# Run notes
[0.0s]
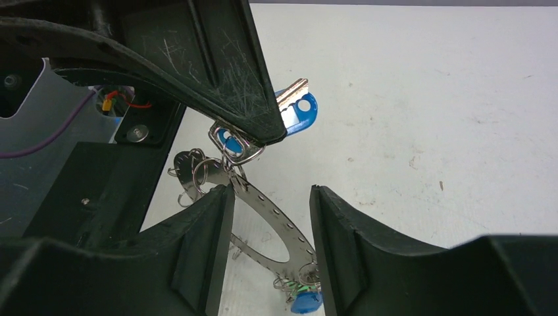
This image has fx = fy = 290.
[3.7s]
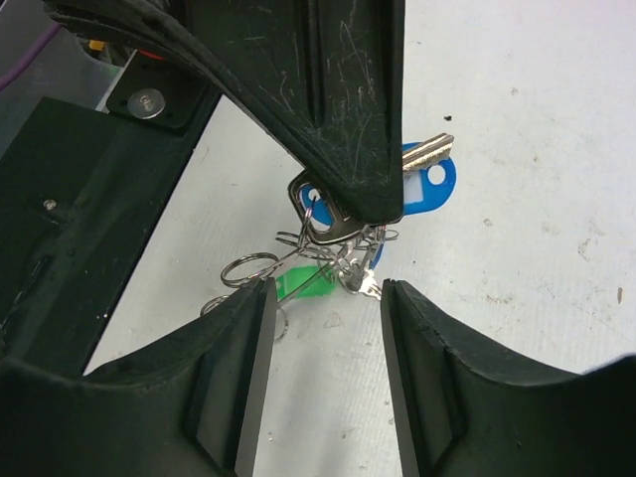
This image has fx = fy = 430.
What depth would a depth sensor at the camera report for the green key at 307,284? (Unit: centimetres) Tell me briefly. About 30.5 cm.
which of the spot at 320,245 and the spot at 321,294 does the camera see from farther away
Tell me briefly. The spot at 321,294 is more distant.
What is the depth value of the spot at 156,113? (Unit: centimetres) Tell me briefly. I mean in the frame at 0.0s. 41.2 cm.
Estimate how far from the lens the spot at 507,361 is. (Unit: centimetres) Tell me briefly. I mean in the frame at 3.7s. Close to 7.6 cm.
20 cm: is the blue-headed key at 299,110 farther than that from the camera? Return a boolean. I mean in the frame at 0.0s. false
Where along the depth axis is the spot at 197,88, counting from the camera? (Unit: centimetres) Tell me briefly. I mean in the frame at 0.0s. Looks like 12.4 cm.
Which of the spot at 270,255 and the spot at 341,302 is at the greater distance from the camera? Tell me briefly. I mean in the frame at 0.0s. Probably the spot at 270,255.
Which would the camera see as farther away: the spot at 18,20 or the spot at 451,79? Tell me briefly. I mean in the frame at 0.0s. I think the spot at 451,79.
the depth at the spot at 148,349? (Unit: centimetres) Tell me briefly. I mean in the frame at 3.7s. 8.7 cm, roughly.
